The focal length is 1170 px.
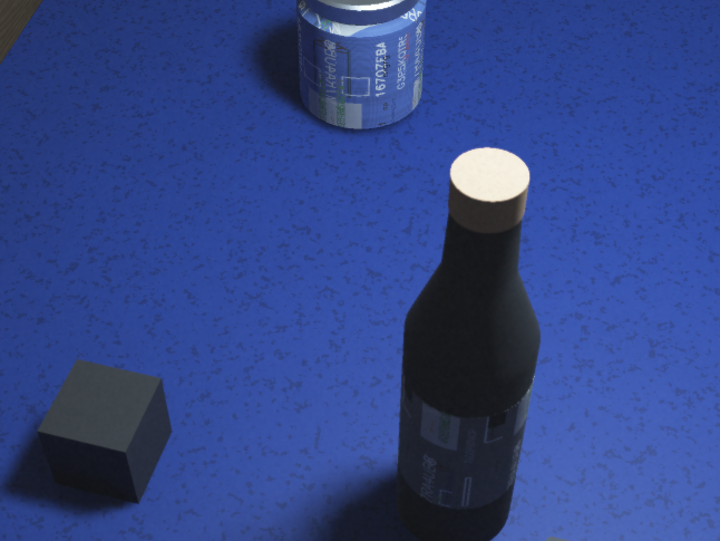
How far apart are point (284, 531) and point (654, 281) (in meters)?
0.281

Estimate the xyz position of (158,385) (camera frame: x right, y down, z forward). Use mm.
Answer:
(-105, 60, 608)

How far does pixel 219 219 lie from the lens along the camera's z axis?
0.760 metres

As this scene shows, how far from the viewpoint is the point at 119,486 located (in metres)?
0.606

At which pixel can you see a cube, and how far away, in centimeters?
[106,431], 58.7 centimeters

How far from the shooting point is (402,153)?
31.65 inches

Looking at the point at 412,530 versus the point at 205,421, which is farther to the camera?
the point at 205,421

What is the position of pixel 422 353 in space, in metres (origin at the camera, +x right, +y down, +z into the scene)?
(0.027, 0.035, 0.500)

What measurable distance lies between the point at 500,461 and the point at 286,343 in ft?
0.610

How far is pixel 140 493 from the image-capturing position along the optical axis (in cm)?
61.4

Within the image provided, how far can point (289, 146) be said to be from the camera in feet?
2.653

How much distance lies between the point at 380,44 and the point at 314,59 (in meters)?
0.049

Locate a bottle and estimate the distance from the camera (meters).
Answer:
(468,363), 0.490 meters

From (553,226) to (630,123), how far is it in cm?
12.2

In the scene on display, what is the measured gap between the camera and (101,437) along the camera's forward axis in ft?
1.917

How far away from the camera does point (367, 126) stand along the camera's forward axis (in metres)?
0.811

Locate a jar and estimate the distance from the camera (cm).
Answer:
(360, 37), 75.6 cm

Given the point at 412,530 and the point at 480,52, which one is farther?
the point at 480,52

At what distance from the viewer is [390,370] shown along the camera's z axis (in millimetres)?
675
